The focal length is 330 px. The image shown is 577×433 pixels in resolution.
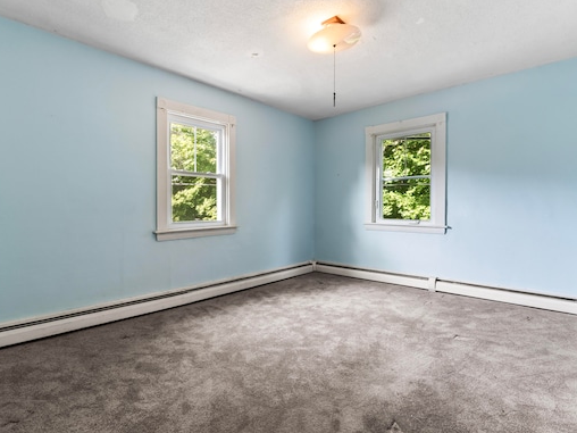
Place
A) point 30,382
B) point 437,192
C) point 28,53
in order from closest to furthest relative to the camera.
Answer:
point 30,382, point 28,53, point 437,192

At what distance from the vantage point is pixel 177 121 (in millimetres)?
3649

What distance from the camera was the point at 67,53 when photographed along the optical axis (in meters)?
2.75

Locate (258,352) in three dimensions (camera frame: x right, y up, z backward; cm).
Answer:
(-23, -101, -239)

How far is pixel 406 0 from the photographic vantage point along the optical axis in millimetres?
2429

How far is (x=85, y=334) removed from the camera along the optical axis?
2644 millimetres

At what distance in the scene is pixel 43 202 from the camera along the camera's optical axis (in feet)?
8.51

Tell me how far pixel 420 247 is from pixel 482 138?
1.49 metres

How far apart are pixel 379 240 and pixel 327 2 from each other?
3252 millimetres

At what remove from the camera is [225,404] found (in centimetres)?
174

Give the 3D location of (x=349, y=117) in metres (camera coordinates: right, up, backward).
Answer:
(0.93, 1.54, -5.18)

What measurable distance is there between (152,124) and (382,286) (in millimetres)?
3476

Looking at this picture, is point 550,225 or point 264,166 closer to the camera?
point 550,225

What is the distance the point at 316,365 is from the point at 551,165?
10.7 ft

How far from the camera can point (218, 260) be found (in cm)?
403

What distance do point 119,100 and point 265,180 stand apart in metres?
2.15

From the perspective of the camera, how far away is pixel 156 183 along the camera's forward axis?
3.37 metres

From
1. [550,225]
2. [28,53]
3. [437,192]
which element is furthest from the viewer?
[437,192]

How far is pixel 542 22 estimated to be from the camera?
9.15 feet

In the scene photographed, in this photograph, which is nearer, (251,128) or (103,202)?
(103,202)

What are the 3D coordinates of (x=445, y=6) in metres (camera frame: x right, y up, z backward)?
(1.16, 1.56, -2.52)

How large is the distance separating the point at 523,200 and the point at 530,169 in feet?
1.10

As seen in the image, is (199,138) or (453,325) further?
(199,138)
